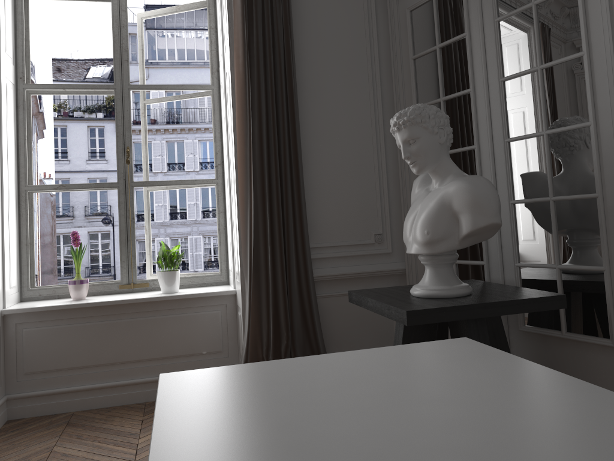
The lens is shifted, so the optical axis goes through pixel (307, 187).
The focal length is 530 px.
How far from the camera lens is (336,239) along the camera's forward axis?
11.7 feet

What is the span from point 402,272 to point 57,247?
454cm

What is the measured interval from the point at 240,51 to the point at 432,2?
1258mm

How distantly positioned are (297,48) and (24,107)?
2001 millimetres

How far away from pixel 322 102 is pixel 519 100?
1.32 metres

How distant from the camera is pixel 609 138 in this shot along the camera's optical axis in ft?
7.80

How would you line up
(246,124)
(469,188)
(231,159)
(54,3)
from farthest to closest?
(54,3) → (231,159) → (246,124) → (469,188)

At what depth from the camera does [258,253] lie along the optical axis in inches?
131

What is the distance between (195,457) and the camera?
869 millimetres

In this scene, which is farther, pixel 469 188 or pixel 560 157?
pixel 560 157

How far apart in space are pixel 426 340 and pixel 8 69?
10.6 ft

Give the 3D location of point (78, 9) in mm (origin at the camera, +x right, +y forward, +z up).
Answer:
(-2869, 6665, 2238)

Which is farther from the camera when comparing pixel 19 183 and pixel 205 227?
pixel 205 227

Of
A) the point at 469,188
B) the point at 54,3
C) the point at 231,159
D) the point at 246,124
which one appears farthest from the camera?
the point at 54,3

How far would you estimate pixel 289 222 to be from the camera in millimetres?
3354

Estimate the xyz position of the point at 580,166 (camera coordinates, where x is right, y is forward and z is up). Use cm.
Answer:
(129, 251, 10)

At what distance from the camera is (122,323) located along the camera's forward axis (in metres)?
3.54

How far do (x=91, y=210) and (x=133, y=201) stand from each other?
294 cm

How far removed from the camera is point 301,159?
352cm

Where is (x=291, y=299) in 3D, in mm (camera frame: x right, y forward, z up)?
(-95, 3293, -698)

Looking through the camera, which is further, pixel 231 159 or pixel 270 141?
pixel 231 159

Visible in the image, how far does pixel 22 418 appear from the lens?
3344 mm

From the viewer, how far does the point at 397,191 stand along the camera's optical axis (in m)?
3.71
